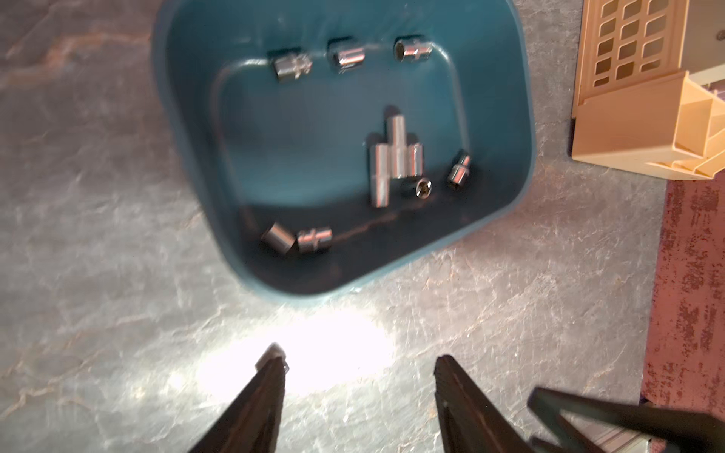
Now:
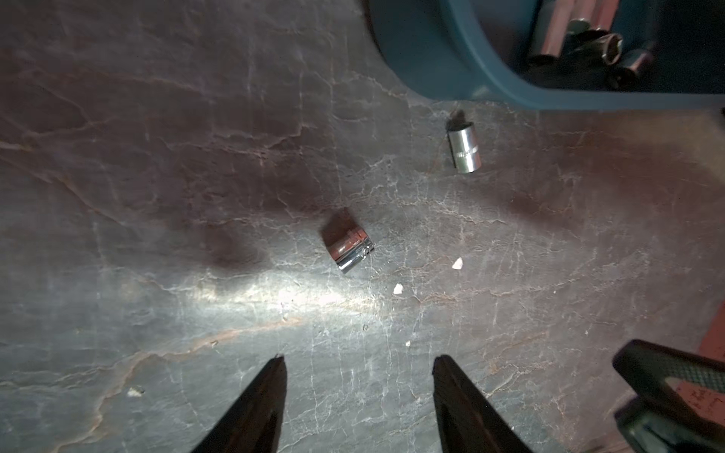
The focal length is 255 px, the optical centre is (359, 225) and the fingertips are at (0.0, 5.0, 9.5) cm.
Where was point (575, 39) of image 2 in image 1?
[404, 182]
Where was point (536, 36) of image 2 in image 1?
[372, 196]
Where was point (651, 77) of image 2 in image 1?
[478, 175]
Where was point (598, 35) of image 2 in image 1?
[415, 180]
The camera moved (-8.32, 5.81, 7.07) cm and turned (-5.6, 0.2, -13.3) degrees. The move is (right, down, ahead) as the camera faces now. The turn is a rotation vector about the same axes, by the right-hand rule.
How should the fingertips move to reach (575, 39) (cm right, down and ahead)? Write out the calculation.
In image 1: (404, 182)
Lens distortion: small
Without the rotation = (404, 182) rotated by (5.6, -0.2, 13.3) degrees = (416, 168)
Shift in x = 416 - 575 = -159 px
Pixels from centre = 416 - 359 = 57 px
Depth = (focal length × move right - pixels from centre × move ahead) / shift = (255 × (-8.32) - 57 × 7.07) / (-159) = (-2121.6 - 402.99) / (-159) = -2524.59 / (-159) = 15.9 cm
Right of the camera ≈ 13.6 cm
Down from the camera ≈ -10.9 cm
From the fingertips = (right, down, depth) - fingertips = (13.6, -10.9, 15.9) - (0.0, 5.0, 9.5) = (13.6, -15.9, 6.4) cm
Between the fingers? no
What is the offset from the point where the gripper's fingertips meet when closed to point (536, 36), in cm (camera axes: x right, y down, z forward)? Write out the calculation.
In image 1: (372, 196)
Lens distortion: small
Without the rotation = (372, 196) rotated by (5.6, -0.2, 13.3) degrees = (381, 174)
Shift in x = 381 - 536 = -155 px
Pixels from centre = 381 - 359 = 22 px
Depth = (focal length × move right - pixels from centre × move ahead) / shift = (255 × (-8.32) - 22 × 7.07) / (-155) = (-2121.6 - 155.54) / (-155) = -2277.14 / (-155) = 14.7 cm
Right of the camera ≈ 10.2 cm
Down from the camera ≈ -10.2 cm
From the fingertips = (right, down, depth) - fingertips = (10.2, -10.2, 14.7) - (0.0, 5.0, 9.5) = (10.2, -15.2, 5.2) cm
Between the fingers? no
